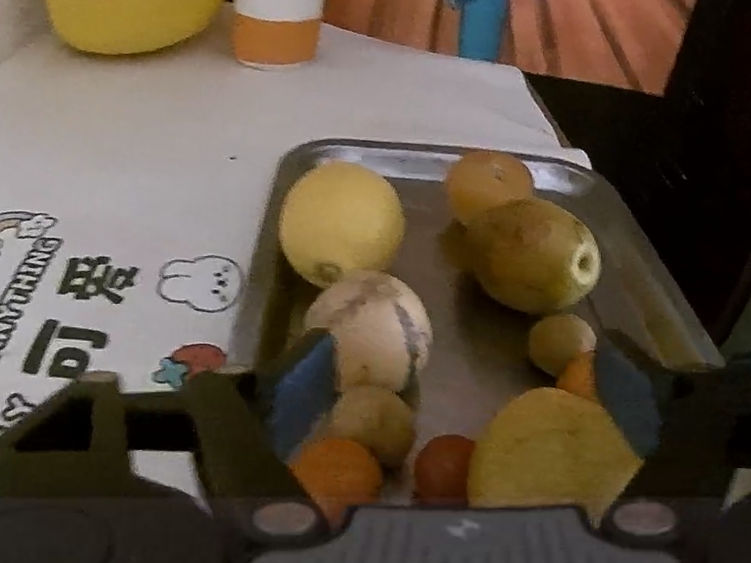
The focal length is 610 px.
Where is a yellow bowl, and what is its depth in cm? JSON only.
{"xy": [124, 0], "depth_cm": 39.9}
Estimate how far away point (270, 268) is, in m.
0.258
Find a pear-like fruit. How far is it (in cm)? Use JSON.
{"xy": [529, 255], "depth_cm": 25.4}
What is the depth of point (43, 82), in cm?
38.9
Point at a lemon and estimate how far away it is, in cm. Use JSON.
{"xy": [340, 225], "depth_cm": 24.8}
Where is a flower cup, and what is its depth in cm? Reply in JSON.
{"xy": [279, 12], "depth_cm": 46.5}
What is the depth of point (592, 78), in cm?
93.6
